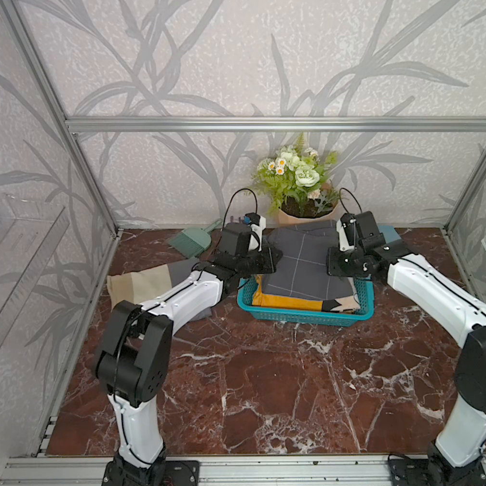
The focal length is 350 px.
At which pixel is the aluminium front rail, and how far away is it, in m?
(20, 480), 0.768 m
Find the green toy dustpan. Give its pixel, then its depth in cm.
(191, 242), 118.7 cm
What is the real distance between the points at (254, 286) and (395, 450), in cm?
51.7
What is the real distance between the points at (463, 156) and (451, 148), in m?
0.06
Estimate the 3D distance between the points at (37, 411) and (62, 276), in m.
0.35
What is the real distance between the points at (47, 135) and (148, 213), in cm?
38.6
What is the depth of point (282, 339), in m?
0.97
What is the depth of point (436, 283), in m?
0.57
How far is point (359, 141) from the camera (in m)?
1.04
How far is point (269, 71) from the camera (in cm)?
88.1
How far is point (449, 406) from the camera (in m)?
0.86
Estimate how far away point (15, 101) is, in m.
0.81
